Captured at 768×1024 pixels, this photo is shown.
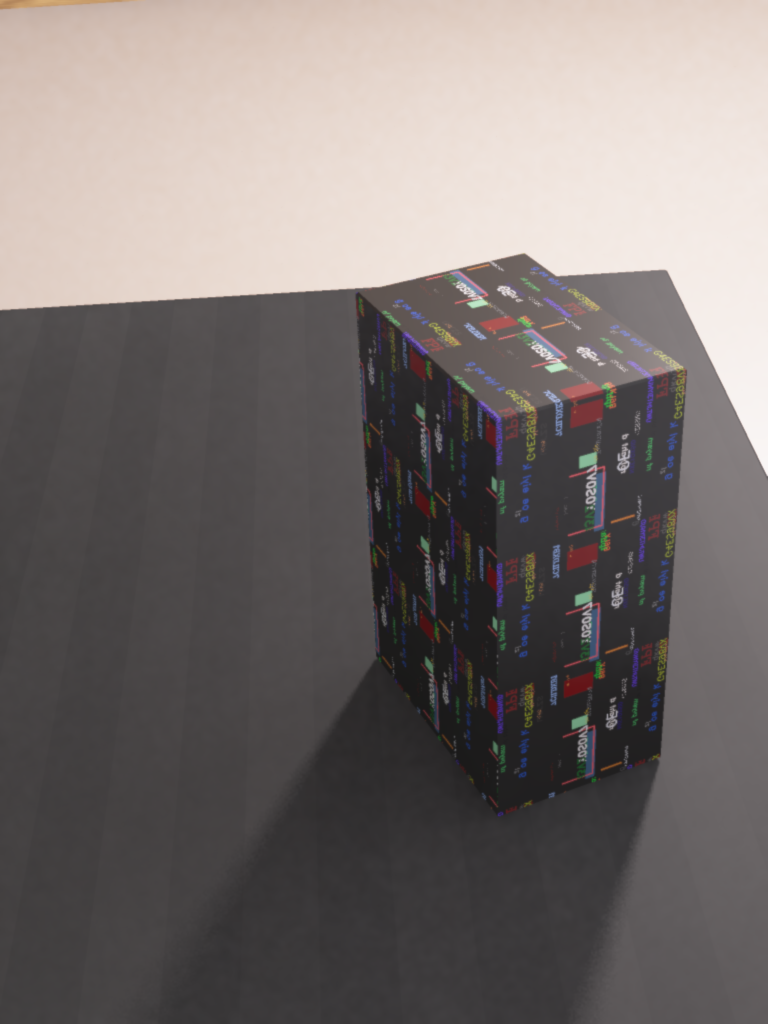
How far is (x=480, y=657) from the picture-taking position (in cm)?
53.3

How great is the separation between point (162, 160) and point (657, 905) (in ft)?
8.206

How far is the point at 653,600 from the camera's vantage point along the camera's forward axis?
1.765ft

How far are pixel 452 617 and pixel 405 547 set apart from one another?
0.038 metres

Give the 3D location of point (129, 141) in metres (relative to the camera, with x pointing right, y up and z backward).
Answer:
(-0.471, 0.685, -2.946)

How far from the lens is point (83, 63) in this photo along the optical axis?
336.4 centimetres

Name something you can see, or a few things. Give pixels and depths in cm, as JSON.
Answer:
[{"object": "box", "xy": [521, 522], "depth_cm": 49.5}]

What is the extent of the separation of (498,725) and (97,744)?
161 millimetres

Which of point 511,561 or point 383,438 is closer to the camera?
point 511,561

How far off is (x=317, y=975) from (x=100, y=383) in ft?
1.391

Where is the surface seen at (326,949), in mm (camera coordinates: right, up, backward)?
(-18, -140, -511)

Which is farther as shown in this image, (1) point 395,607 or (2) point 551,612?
(1) point 395,607

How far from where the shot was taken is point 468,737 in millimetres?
564

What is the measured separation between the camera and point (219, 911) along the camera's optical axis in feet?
1.729

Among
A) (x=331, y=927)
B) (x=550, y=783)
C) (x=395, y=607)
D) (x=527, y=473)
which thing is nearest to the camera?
(x=527, y=473)

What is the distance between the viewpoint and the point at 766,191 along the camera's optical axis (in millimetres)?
2613

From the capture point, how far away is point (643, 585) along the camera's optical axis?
20.96 inches

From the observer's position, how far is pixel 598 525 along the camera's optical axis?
1.673ft
